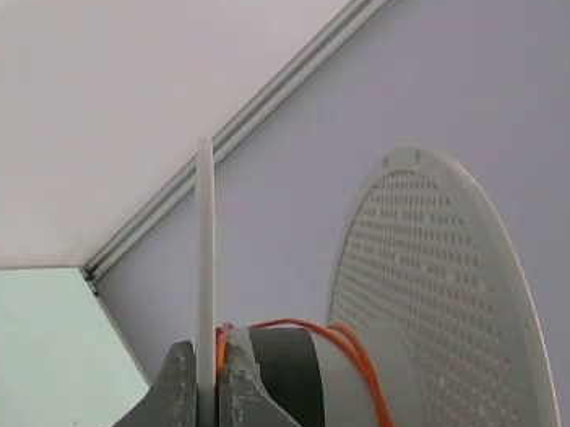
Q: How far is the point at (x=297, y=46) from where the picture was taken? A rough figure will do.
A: 90 cm
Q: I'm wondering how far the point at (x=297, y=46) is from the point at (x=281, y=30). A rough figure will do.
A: 6 cm
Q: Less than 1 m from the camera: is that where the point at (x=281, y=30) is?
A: yes
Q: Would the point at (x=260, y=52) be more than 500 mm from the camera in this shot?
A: yes
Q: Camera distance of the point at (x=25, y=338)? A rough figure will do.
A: 78 cm
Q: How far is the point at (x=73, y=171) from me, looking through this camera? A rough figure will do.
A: 79 cm
